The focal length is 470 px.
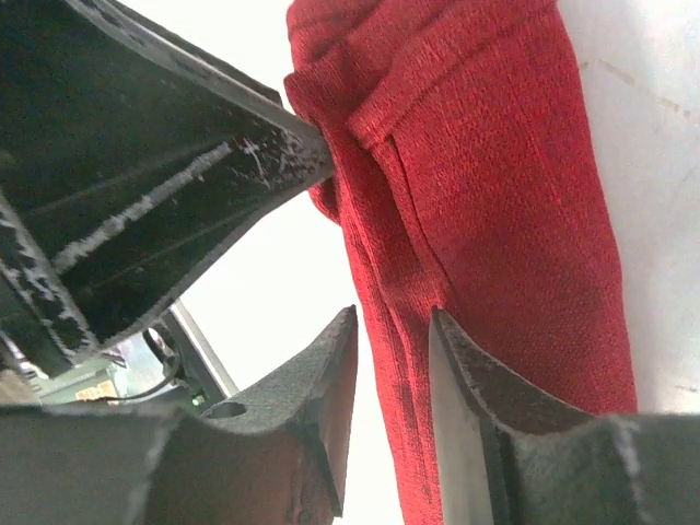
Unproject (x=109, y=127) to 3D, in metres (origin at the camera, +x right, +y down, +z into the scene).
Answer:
(-0.045, -0.025, 0.093)

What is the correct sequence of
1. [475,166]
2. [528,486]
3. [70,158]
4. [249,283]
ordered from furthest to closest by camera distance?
[249,283], [475,166], [70,158], [528,486]

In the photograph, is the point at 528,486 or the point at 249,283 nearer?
the point at 528,486

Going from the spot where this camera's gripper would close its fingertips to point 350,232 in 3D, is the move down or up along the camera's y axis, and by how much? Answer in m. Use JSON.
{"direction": "up", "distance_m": 0.026}

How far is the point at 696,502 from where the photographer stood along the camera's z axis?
2.8 cm

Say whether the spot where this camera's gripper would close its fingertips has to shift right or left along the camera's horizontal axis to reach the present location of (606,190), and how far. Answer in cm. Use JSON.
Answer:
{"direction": "right", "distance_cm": 5.0}

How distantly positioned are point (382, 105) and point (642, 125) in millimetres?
63

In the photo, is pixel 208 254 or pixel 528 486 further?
pixel 208 254

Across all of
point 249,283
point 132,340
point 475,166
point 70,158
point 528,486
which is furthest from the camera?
point 132,340

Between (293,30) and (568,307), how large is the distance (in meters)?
0.12

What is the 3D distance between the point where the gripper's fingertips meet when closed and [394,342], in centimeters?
1.2

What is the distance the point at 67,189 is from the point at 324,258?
136mm

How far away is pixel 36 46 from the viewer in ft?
0.26

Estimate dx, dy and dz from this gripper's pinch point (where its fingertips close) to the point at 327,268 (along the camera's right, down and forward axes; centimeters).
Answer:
(-2.4, -1.4, 7.4)

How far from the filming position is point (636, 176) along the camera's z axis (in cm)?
10.4

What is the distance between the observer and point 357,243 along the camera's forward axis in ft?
0.49

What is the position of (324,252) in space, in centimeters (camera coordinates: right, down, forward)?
(-1.1, -0.5, 22.0)

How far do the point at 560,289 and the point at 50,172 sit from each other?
11.0cm

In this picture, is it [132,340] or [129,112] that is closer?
[129,112]

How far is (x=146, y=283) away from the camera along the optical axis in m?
0.11

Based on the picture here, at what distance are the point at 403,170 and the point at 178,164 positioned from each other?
0.184 ft

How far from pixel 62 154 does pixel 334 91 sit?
7.0 cm

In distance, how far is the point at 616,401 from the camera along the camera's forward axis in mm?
112

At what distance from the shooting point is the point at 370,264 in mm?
150

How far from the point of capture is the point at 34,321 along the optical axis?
0.09 meters

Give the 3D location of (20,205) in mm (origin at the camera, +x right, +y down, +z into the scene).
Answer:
(-58, -10, 89)

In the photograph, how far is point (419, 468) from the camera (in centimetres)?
16.4
